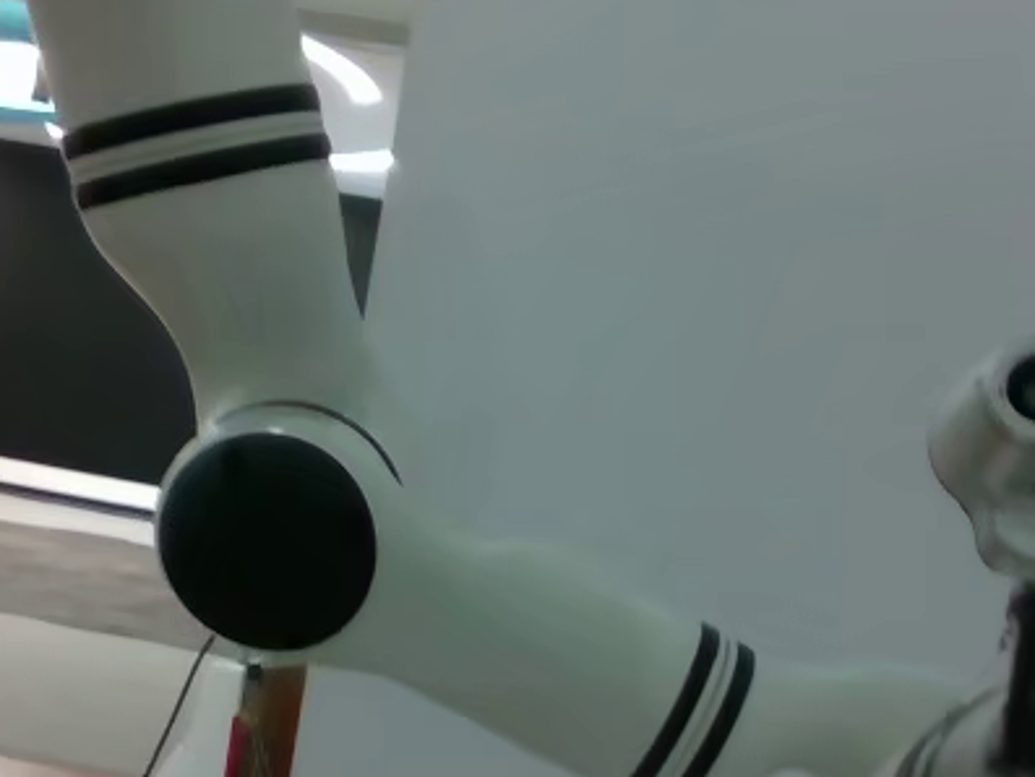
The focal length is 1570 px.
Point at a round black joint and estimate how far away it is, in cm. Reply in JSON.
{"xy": [269, 538], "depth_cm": 38.3}
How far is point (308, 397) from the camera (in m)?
0.406
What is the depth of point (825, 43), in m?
0.685
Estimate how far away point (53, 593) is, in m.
3.326
